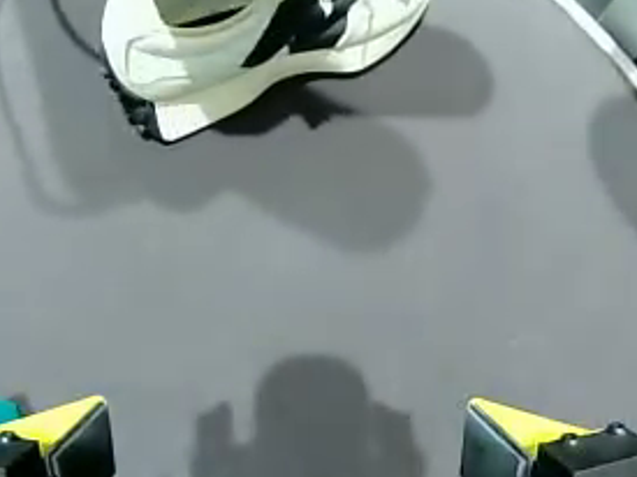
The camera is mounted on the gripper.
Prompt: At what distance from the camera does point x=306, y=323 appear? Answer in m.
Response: It's 0.303 meters away.

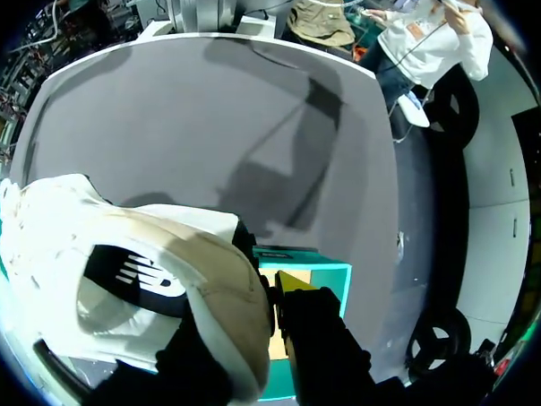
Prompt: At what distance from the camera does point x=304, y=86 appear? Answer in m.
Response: It's 0.453 meters away.

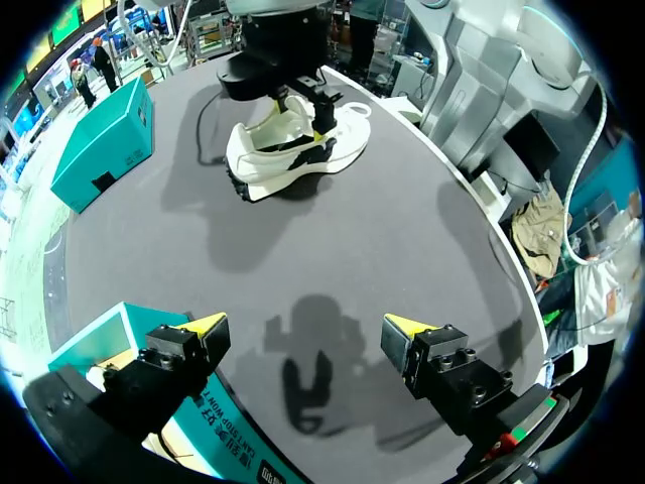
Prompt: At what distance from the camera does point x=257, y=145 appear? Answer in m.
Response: It's 0.321 meters away.

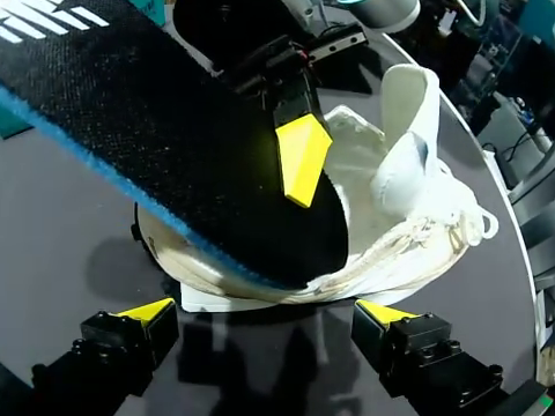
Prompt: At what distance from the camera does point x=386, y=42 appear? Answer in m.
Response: It's 0.523 meters away.

